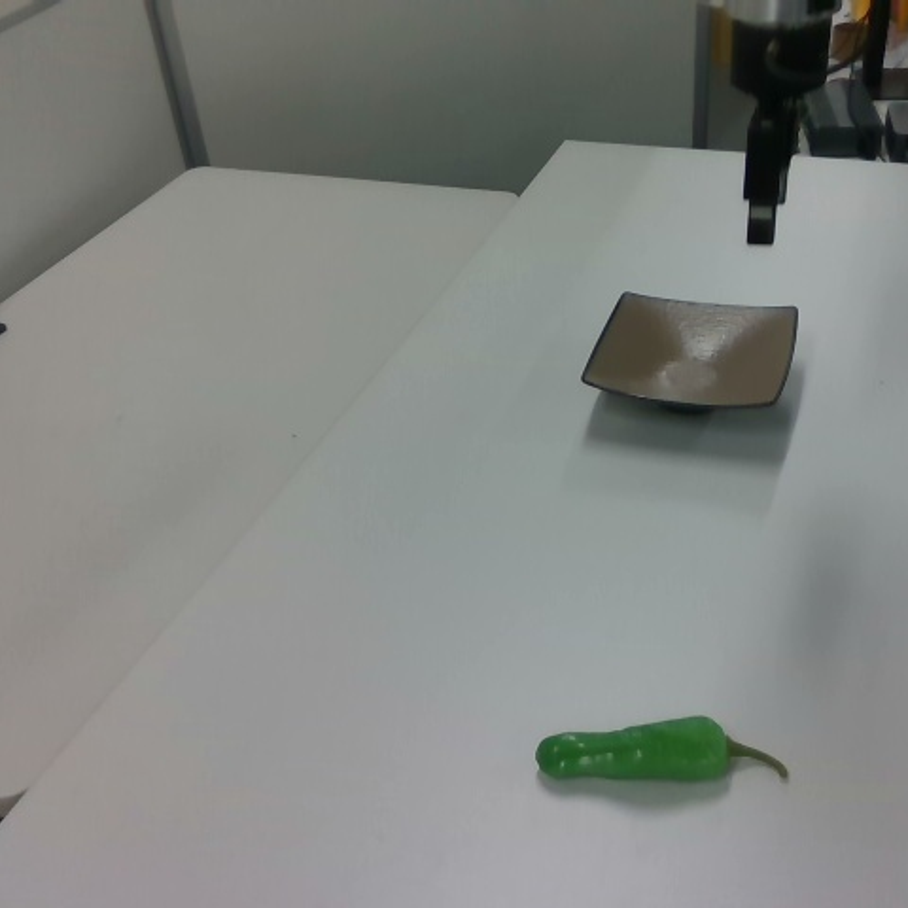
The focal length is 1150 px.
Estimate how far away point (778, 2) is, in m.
0.84
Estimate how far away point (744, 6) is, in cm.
86.0
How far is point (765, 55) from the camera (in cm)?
87.4
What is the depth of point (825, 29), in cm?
87.8
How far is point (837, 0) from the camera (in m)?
0.86
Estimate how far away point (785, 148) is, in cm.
91.0
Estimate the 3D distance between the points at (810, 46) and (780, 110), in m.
0.05
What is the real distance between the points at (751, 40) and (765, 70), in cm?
2.5
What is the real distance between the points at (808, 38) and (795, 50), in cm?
1.2
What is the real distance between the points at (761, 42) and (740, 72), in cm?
3.1
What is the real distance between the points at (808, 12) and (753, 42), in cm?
4.5
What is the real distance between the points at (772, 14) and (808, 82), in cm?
6.3
